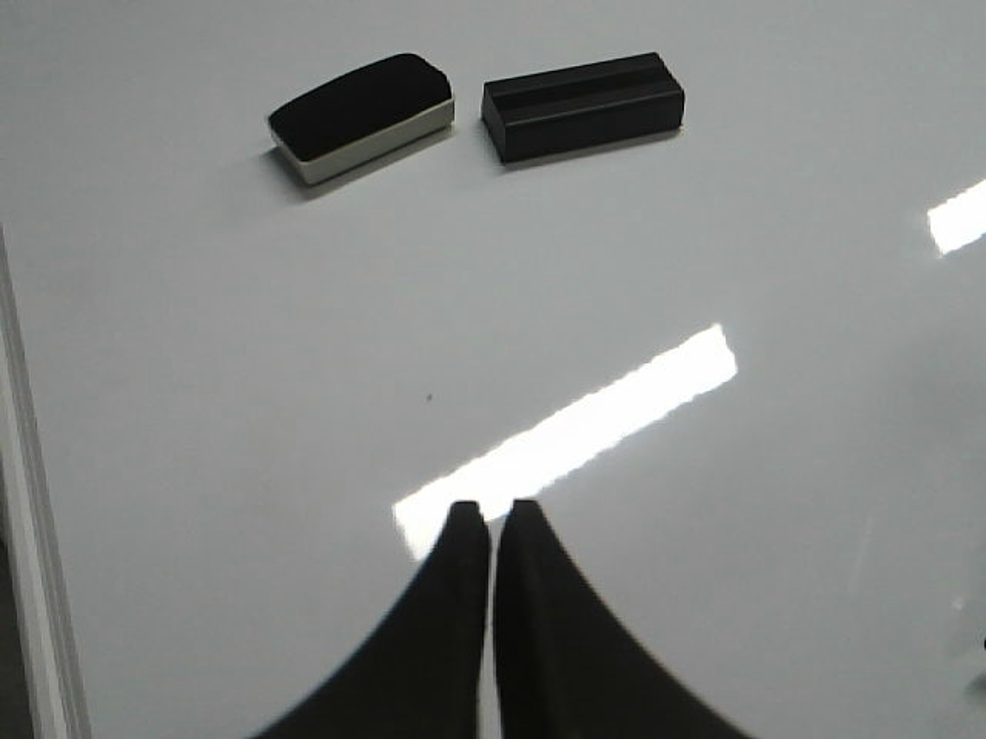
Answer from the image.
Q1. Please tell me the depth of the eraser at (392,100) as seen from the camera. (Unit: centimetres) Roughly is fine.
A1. 49 cm

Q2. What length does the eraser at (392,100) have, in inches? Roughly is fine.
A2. 5 in

